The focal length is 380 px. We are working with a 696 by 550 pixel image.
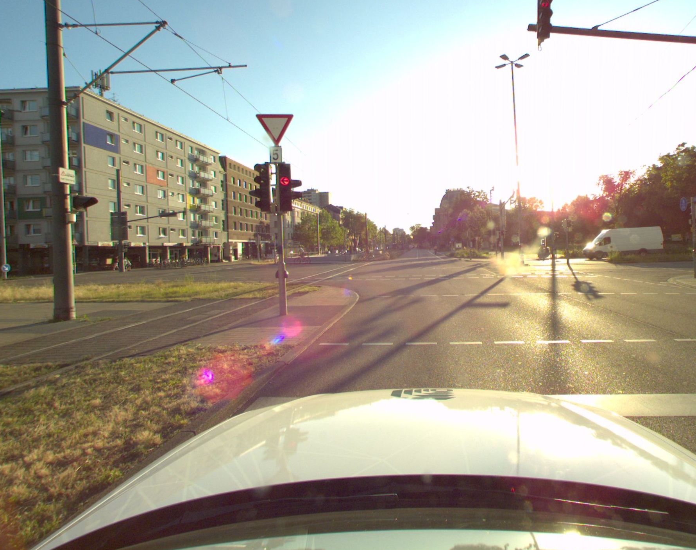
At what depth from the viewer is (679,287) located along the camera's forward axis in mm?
11450

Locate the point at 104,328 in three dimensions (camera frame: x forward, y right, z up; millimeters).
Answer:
(9400, -5074, -1082)

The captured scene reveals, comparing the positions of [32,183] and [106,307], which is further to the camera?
[32,183]

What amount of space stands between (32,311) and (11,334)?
369cm

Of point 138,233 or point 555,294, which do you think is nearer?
point 555,294

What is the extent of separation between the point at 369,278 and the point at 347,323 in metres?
11.0

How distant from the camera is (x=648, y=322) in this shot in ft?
20.9

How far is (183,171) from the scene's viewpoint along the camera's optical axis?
66608 mm

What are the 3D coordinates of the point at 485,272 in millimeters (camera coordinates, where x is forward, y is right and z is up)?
(19681, 7570, 93)

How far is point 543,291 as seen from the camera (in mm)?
11476

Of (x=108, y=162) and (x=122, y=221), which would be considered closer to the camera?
(x=122, y=221)

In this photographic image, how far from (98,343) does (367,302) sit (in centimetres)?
577

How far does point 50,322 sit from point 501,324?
10.2 m

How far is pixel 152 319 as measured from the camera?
32.9ft

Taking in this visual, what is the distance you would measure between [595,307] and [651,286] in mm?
6123

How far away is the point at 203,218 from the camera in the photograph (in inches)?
2864

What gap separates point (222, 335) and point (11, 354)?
3.18 meters

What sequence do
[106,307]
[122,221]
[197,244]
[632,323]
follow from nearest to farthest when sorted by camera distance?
1. [632,323]
2. [106,307]
3. [122,221]
4. [197,244]

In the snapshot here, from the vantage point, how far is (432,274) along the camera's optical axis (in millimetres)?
19830

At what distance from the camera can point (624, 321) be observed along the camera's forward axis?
6.61 m

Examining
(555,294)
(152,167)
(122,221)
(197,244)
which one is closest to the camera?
(555,294)

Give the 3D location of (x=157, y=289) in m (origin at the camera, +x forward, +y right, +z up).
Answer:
(15.98, -6.93, -0.48)

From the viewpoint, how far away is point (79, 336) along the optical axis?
857cm
